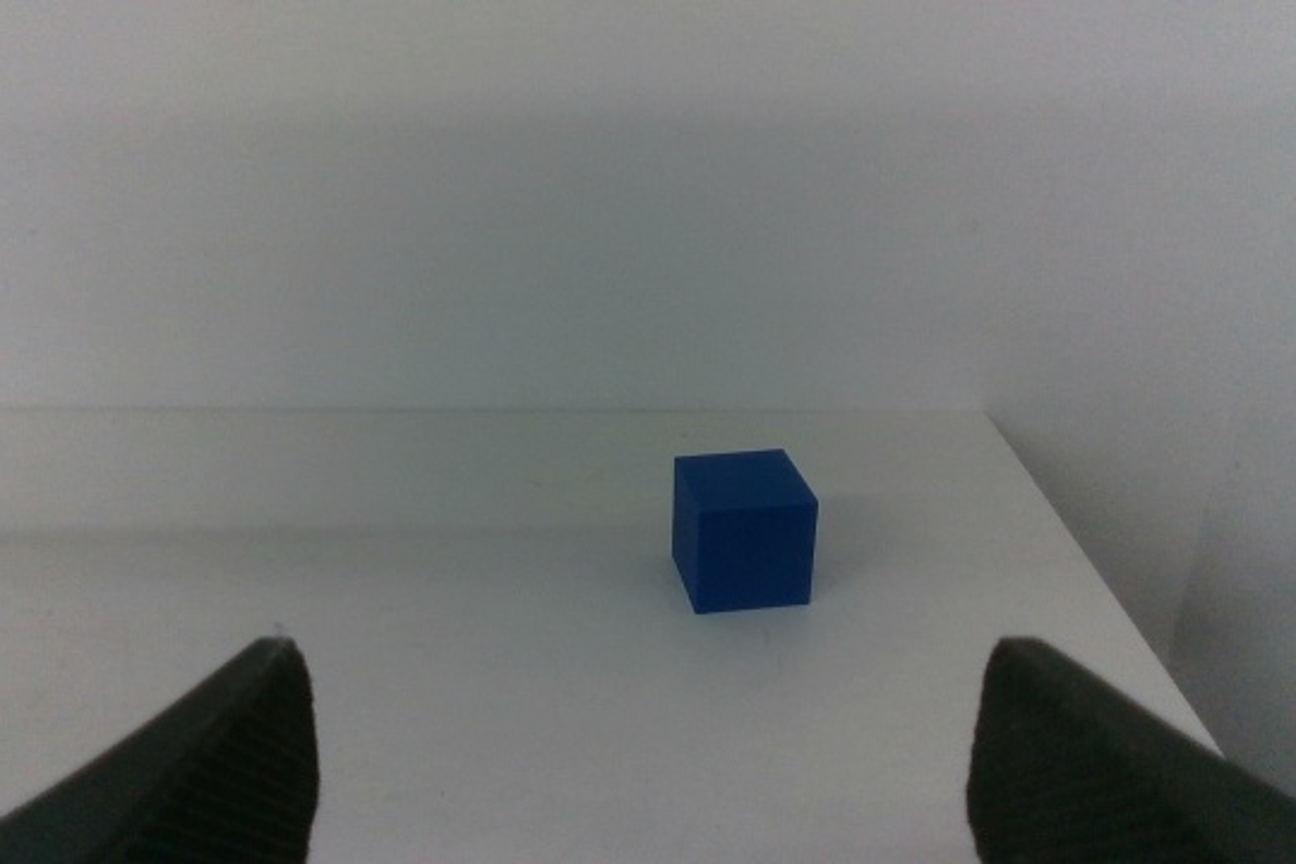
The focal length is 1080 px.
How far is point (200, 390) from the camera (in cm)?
65.6
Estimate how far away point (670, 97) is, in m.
0.572
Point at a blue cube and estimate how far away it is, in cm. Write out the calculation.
Location: (745, 502)
Edges: (739, 454), (751, 607)
Apparent size = √((751 − 739)² + (607 − 454)²) = 153 px
True size ≈ 6.6 cm
Distance from the camera = focal length × true size ÷ apparent size = 1080 × 6.6 ÷ 153 = 46.6 cm
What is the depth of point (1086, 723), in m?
0.095
